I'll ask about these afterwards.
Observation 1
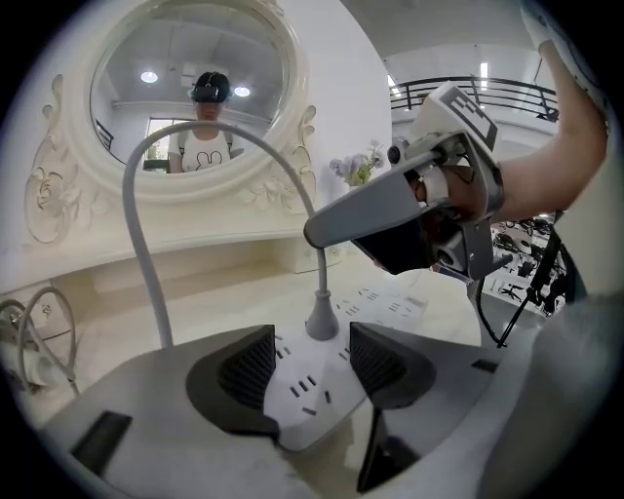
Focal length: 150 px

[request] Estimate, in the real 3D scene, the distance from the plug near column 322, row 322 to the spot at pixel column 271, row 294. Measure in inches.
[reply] approx. 5.2 in
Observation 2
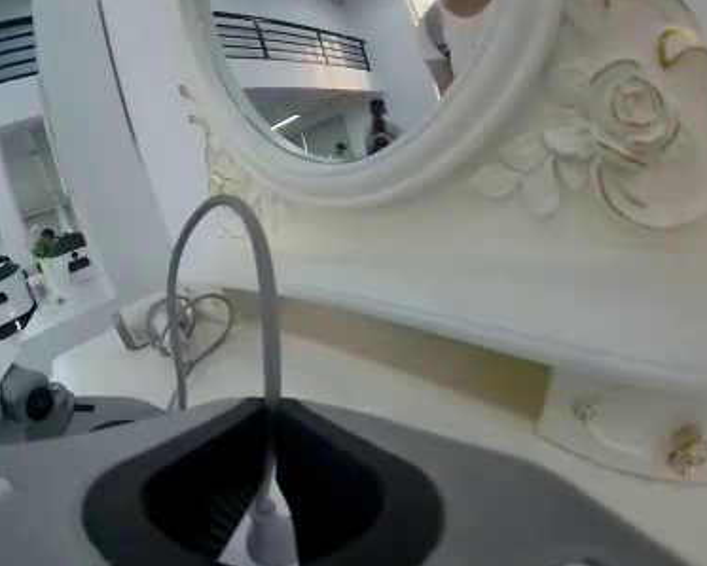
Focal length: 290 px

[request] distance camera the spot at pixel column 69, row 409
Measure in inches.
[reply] approx. 4.1 in
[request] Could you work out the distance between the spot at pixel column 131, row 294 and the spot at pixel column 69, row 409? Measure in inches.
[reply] approx. 34.8 in
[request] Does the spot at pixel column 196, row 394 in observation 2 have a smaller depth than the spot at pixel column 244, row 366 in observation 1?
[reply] no
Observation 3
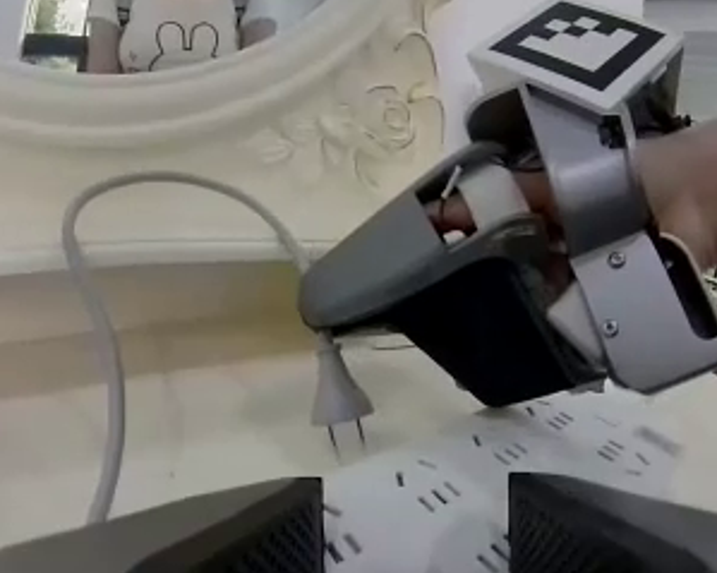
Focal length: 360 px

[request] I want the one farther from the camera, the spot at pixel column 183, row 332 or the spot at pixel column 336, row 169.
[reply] the spot at pixel column 336, row 169
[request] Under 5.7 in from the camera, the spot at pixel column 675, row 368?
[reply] yes
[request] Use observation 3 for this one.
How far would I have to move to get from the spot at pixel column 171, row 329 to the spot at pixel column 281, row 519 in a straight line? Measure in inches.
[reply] approx. 10.0 in
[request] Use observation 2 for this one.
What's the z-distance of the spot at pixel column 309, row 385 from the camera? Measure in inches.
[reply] approx. 11.0 in
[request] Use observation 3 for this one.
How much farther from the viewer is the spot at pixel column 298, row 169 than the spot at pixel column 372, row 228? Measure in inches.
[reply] approx. 7.1 in
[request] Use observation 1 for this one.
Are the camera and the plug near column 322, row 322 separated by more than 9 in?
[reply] no
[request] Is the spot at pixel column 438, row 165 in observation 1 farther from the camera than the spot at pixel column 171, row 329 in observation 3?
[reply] no
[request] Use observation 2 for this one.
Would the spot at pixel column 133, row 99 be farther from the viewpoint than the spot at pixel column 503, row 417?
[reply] yes
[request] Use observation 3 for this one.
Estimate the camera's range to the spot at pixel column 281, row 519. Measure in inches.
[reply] approx. 2.9 in
